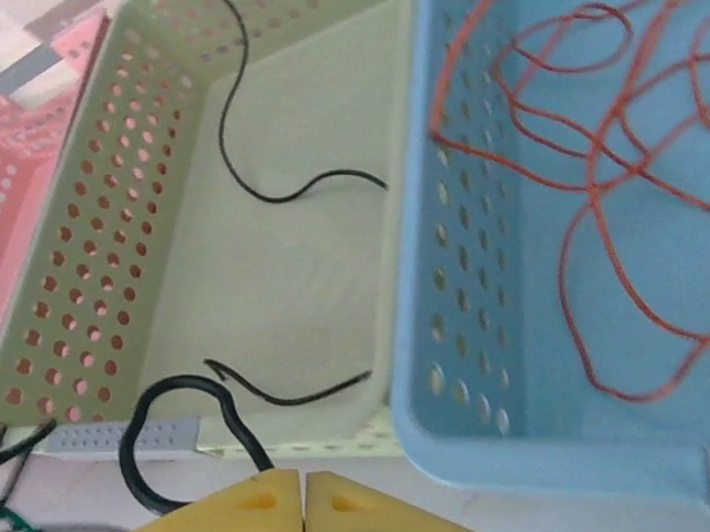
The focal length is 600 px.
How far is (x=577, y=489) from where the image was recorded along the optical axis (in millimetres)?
121

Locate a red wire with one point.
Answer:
[611, 147]

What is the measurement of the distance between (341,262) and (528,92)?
112mm

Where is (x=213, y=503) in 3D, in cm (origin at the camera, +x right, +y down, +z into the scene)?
(-1.8, 3.1, 7.6)

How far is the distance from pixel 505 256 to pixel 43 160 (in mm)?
455

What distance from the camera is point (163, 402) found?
306mm

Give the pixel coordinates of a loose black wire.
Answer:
(276, 200)

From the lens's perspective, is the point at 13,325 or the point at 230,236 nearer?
the point at 13,325

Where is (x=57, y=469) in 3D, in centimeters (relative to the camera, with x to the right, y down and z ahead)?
(-17.4, 11.9, 33.4)

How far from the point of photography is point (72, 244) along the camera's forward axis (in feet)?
1.012

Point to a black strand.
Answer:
[175, 382]

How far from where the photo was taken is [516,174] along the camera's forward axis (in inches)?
9.96

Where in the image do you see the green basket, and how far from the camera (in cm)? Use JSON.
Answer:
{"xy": [121, 224], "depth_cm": 33.9}

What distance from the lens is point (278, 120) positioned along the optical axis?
14.36 inches

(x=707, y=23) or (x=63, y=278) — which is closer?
(x=707, y=23)

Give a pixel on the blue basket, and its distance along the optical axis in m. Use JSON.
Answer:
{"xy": [457, 302], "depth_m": 0.187}

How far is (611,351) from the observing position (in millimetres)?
208

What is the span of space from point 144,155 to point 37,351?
14.4 cm

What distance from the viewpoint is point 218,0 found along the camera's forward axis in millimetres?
369

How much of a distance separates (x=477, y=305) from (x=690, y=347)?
67 mm

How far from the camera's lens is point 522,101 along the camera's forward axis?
0.894ft

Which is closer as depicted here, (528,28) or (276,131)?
(528,28)
